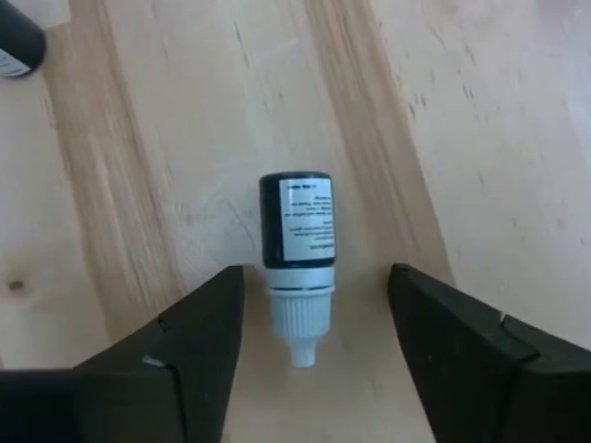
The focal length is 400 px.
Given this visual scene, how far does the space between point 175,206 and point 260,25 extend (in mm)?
58

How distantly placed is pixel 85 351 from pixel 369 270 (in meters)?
0.09

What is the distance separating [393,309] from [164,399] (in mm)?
65

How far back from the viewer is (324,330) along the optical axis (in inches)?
3.89

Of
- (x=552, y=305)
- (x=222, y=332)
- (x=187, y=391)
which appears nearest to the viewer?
(x=187, y=391)

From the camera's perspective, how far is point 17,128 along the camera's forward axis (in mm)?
118

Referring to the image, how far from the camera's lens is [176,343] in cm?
6.5

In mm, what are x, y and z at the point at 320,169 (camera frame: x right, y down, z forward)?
(7, -15, 114)

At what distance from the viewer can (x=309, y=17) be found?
116 millimetres

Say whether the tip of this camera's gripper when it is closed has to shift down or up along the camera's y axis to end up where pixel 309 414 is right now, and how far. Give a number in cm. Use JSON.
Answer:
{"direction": "down", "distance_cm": 3.6}

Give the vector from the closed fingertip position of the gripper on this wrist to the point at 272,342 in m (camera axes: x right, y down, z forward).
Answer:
(-0.015, 0.016, 0.004)

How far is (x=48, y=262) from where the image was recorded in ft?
0.38

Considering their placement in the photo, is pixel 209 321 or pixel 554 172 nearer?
pixel 209 321

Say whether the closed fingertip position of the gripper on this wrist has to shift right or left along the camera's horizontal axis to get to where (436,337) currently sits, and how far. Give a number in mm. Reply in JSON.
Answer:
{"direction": "right", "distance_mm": 20}

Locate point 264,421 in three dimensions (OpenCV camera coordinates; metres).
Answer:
(-0.009, 0.056, 0.112)

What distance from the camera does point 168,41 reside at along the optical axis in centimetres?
11.7

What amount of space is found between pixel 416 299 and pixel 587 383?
42mm

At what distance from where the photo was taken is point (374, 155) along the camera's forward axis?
0.374 feet

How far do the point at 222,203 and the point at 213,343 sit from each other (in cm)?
4.8

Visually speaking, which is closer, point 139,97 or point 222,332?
point 222,332

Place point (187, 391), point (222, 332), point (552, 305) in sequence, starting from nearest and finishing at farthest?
point (187, 391), point (222, 332), point (552, 305)

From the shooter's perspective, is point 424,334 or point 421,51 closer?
point 424,334

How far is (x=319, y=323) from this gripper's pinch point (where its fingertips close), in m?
0.01

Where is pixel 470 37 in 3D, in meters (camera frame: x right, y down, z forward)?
(0.050, -0.052, 0.114)

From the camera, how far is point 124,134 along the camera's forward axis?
11.7 centimetres

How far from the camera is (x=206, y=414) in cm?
7.3
